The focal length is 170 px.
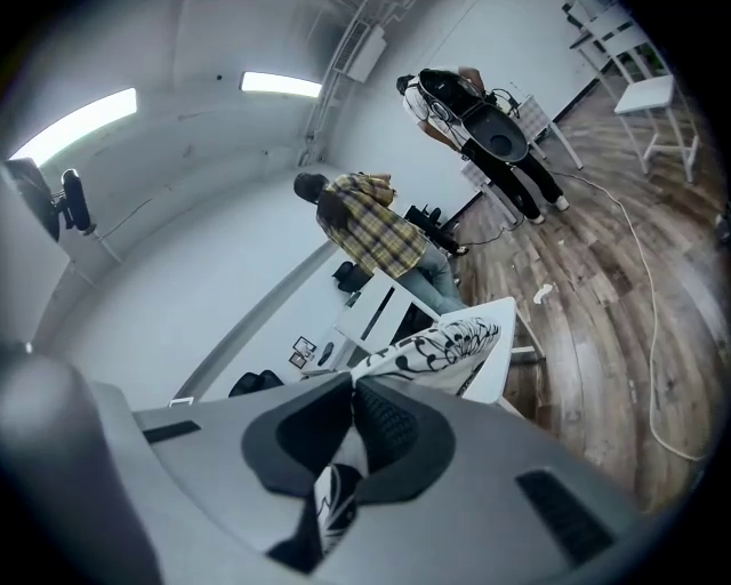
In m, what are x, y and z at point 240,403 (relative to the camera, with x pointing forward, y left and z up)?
(0.055, 0.051, -0.047)

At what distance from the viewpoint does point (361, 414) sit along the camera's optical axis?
93mm

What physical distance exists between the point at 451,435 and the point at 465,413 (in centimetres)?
1.6

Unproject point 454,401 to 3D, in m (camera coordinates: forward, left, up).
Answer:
(0.066, -0.042, -0.051)

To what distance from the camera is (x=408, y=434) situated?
0.06 m

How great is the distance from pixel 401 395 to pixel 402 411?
0.01m

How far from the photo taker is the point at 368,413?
8.6cm

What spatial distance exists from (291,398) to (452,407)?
71 mm

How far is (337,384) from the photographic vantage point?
87 millimetres

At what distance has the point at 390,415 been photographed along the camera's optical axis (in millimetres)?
70

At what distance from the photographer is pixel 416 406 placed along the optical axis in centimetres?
6.4

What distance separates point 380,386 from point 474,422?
0.05 metres

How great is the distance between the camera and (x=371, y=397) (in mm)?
83

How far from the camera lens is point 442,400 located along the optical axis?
0.222 feet

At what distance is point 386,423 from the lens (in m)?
0.07

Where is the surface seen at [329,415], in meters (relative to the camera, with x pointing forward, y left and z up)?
(0.078, 0.017, -0.065)
